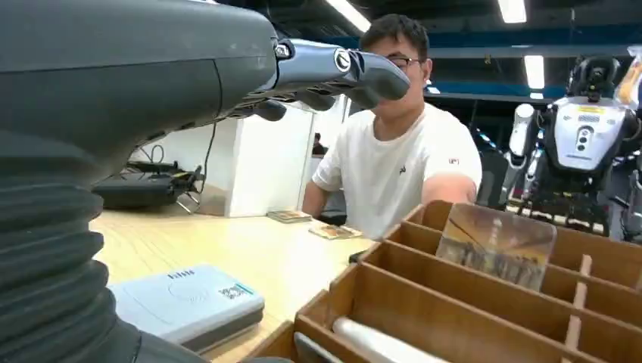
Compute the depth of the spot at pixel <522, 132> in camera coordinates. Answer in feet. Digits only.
6

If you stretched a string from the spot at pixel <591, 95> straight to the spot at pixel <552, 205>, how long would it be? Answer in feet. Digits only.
2

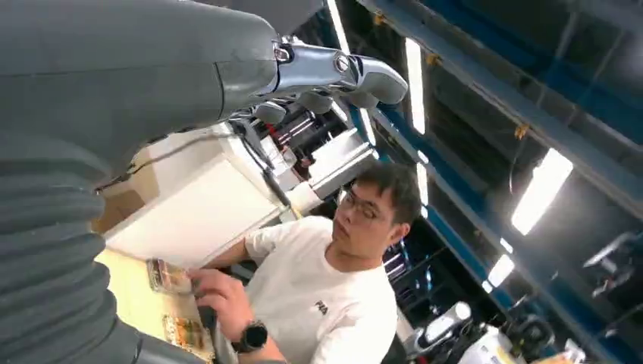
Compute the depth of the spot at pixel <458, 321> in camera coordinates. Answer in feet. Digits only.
6

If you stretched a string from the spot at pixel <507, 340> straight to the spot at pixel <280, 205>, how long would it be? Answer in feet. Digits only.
6

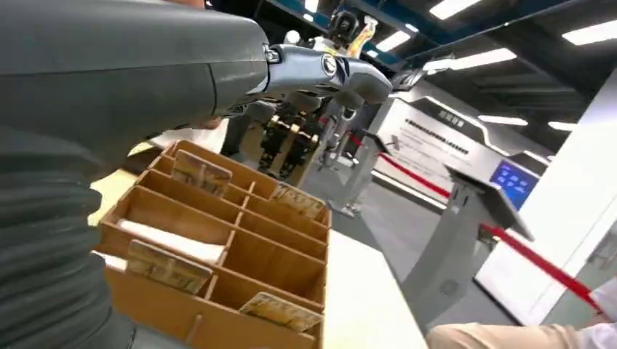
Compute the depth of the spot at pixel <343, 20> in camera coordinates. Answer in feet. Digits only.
7

